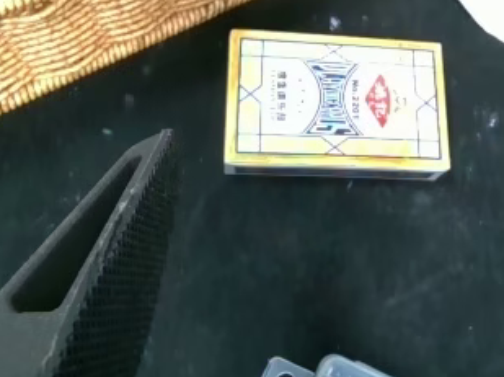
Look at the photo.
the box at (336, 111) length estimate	0.094 meters
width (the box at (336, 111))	0.063 meters
